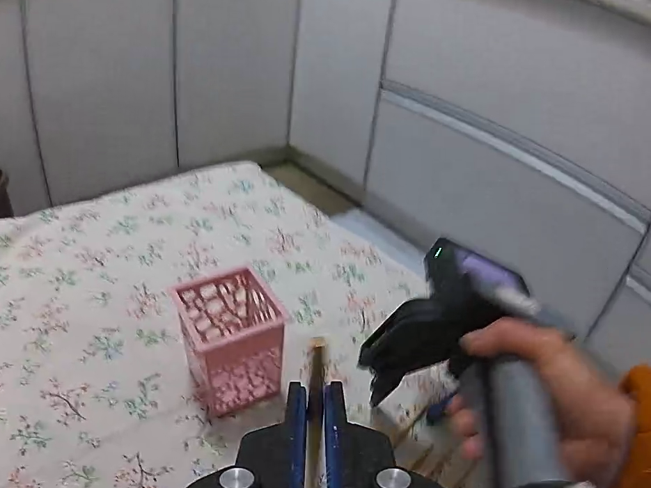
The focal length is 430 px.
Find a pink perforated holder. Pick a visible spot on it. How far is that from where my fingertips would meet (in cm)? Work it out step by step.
Where the fingertips would meet: at (319, 404), depth: about 13.1 cm
Pink perforated holder: at (231, 317), depth: about 36.9 cm
Ahead = object depth - fingertip depth = 36.9 - 13.1 = 23.8 cm
Right of the fingertips: about -7.7 cm
Down from the fingertips: about -1.2 cm
Total distance = sqrt(ahead^2 + right^2 + down^2) = sqrt(23.8^2 + (-7.7)^2 + (-1.2)^2) = 25.0 cm
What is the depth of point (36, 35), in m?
0.703
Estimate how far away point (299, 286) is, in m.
0.501
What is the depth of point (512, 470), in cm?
16.7
